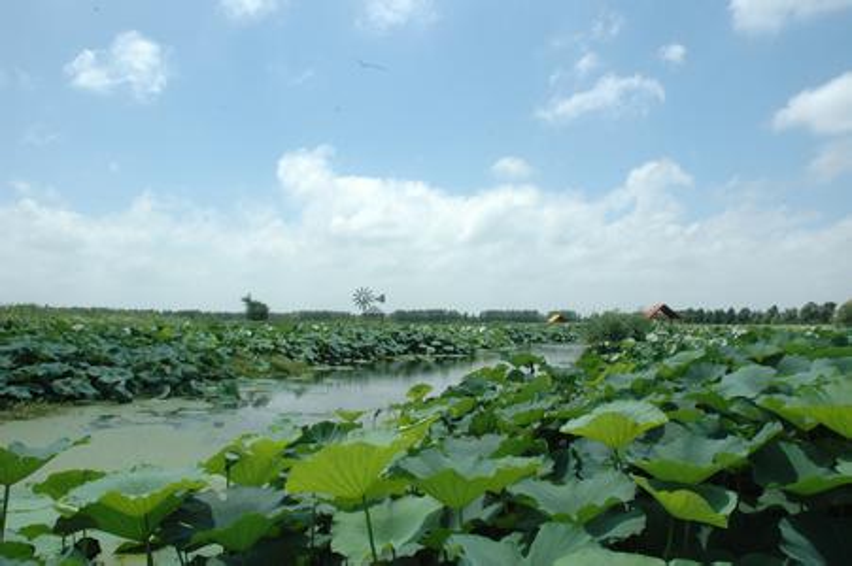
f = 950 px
### distance from camera to the sunlit leaf at x=616, y=423, in m? Leave out the unit.
3.85

### From the lotus leaf at x=579, y=495, how far is the sunlit leaf at x=616, y=423, in m? Leave out the unit.
0.35

### How far do you reckon the surface at x=762, y=466 is from the surface at x=454, y=485, in m? Leave out the unit.
1.21

### What distance is the lotus leaf at x=579, y=495 from the camera at, in m? Leave out the unit.
3.68

### The green lotus leaf at x=698, y=453 is how far from the camera, in m? Leave out the unit.
3.75

